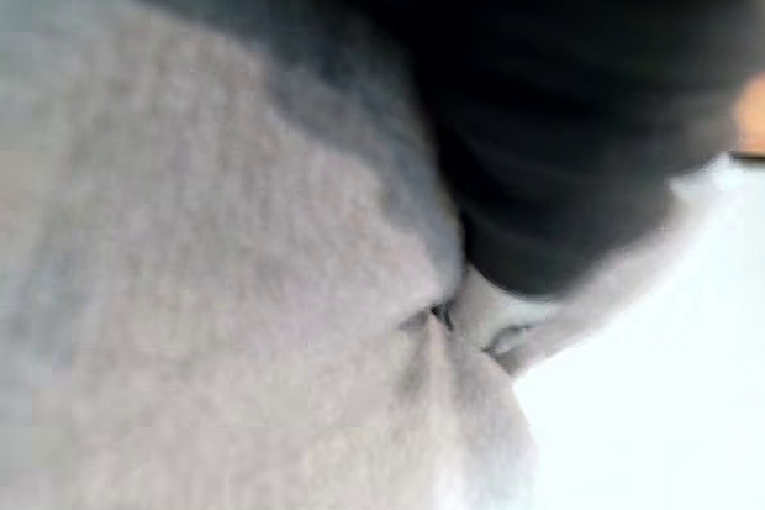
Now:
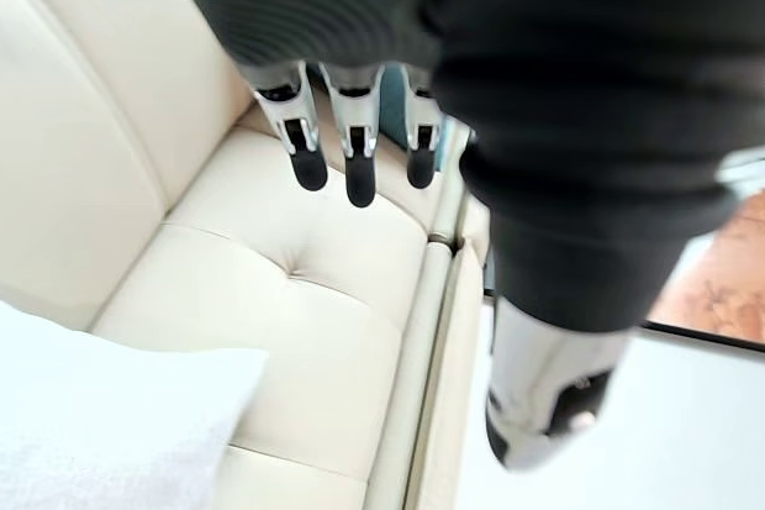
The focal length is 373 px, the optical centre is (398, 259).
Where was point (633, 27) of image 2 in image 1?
on the gripper
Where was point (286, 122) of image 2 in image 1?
moved
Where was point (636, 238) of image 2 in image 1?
on the gripper
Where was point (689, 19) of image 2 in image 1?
on the gripper
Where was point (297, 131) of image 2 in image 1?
moved
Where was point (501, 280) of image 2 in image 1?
on the gripper
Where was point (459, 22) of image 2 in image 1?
on the gripper
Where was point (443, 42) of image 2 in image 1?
on the gripper
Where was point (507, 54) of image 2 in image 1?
on the gripper
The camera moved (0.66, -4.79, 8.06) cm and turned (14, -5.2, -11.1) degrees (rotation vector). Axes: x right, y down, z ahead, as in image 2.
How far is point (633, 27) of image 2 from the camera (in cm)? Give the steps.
In image 1: it moves with the camera, so can't triangulate
Estimated depth ≈ 4.5 cm
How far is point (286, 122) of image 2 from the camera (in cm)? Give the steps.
In image 1: it moved, so can't triangulate
Estimated depth ≈ 14.3 cm
